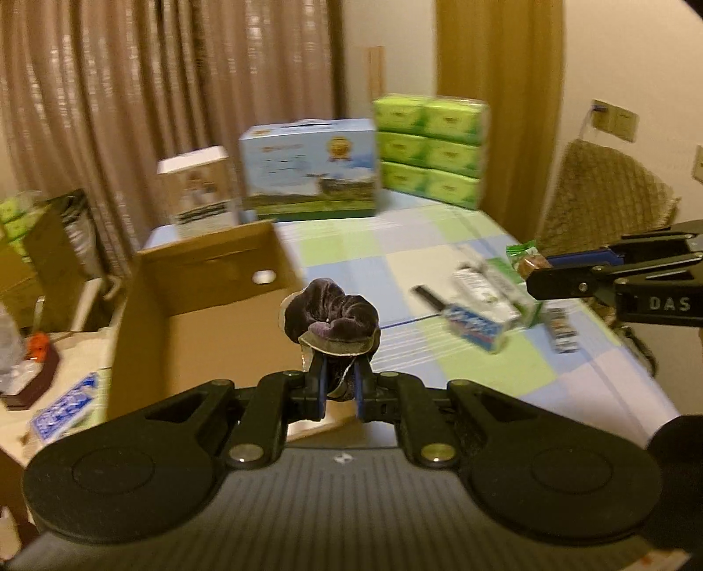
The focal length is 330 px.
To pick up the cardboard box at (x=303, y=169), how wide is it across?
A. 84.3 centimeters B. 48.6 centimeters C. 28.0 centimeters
C
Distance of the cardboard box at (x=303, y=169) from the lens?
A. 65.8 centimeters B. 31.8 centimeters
A
